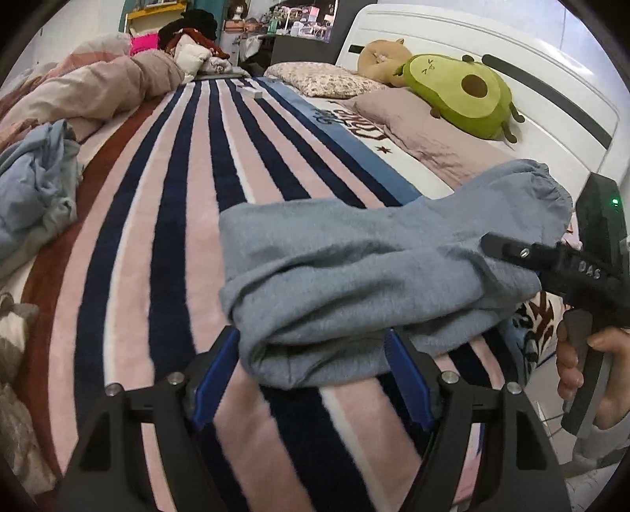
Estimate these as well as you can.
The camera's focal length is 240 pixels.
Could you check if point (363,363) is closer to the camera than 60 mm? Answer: No.
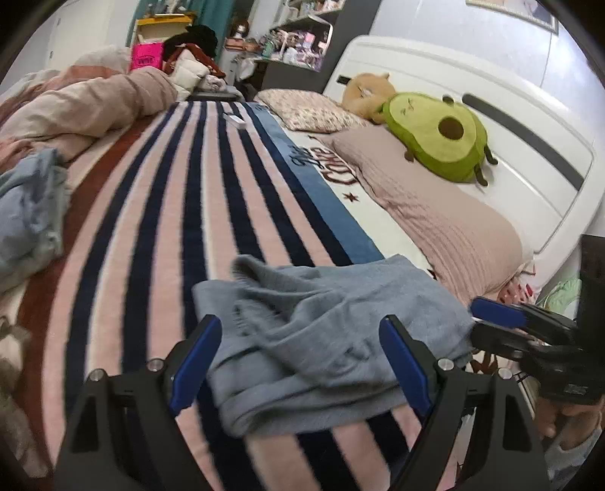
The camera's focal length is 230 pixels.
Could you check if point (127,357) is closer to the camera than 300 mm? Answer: Yes.
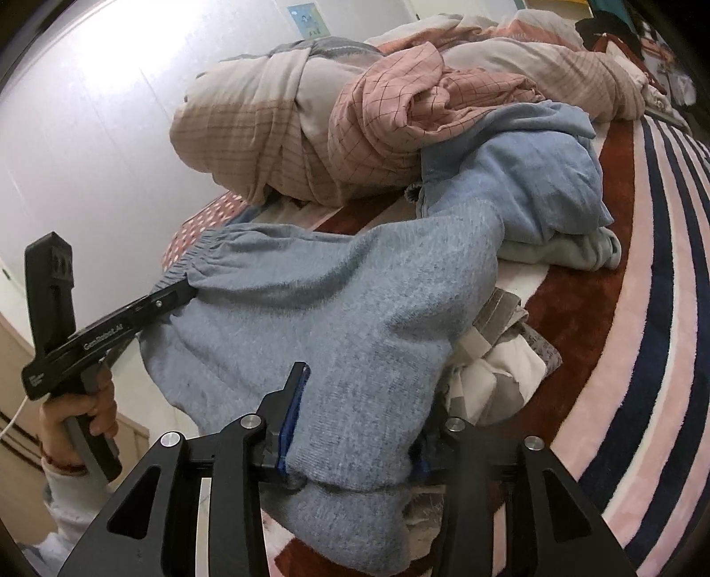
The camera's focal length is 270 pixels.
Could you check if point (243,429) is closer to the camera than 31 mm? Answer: No.
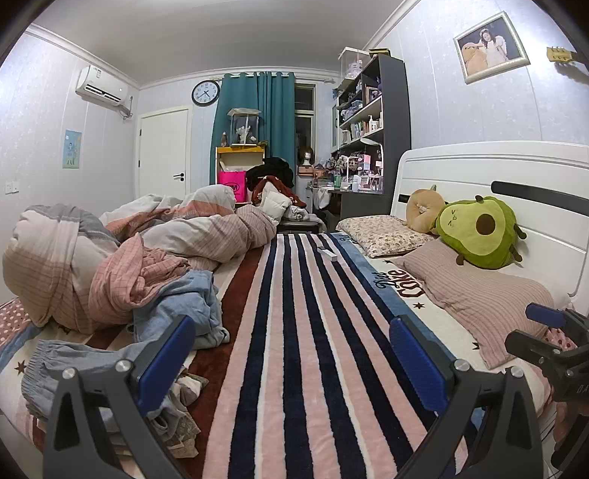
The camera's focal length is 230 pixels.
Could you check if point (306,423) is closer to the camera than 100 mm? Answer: No.
